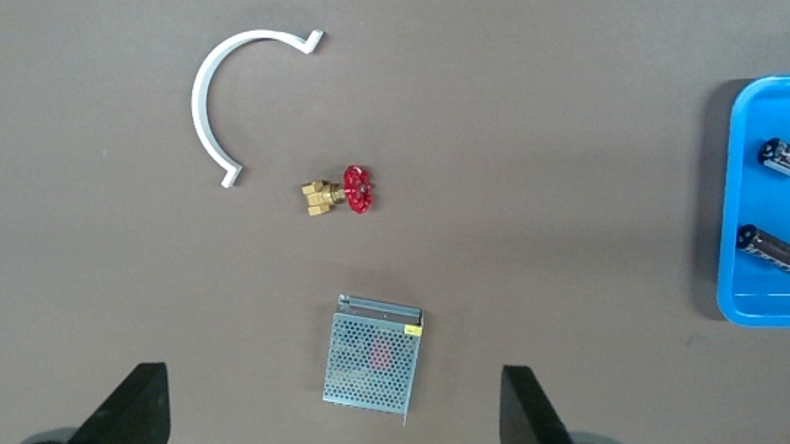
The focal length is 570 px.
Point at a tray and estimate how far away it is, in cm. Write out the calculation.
Position in the image: (787, 108)
Edges: (773, 76), (773, 325)
Apparent span = 325 − 76 = 249 px
Physical span ≈ 26.2 cm
Distance from the camera = focal length × physical span / apparent span = 570 × 26.2 / 249 = 60.0 cm
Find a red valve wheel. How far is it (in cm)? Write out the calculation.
Position in the image: (357, 181)
Edges: (357, 166), (357, 213)
Apparent span = 213 − 166 = 47 px
Physical span ≈ 4.9 cm
Distance from the camera = focal length × physical span / apparent span = 570 × 4.9 / 47 = 59.4 cm
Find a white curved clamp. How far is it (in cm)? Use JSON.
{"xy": [304, 45], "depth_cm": 59.2}
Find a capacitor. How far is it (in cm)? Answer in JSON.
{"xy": [754, 242], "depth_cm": 58.5}
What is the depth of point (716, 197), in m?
0.606
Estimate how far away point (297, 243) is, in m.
0.655
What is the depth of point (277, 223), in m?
0.653
